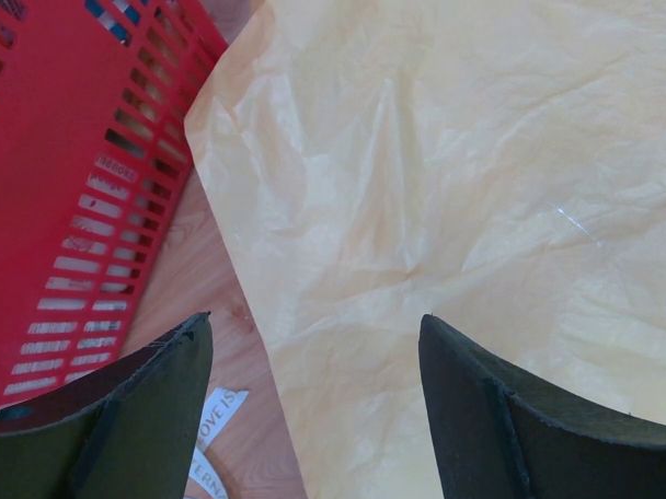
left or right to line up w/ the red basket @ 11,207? Left.
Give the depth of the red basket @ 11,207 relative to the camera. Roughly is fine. 27 cm.
